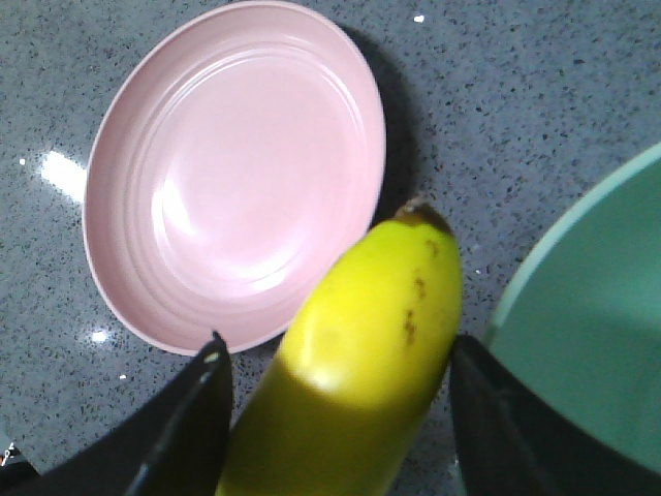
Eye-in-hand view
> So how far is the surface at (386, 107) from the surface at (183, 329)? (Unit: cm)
Looks like 16.2 centimeters.
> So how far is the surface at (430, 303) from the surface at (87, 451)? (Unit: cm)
Looks like 6.6 centimeters.
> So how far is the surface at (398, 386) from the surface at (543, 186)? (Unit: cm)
Looks like 16.2 centimeters.
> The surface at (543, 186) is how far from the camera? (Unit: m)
The depth is 0.228 meters.
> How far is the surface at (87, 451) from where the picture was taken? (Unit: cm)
About 7.6 centimeters.
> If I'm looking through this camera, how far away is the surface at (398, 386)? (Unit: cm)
It's 9.8 centimeters away.
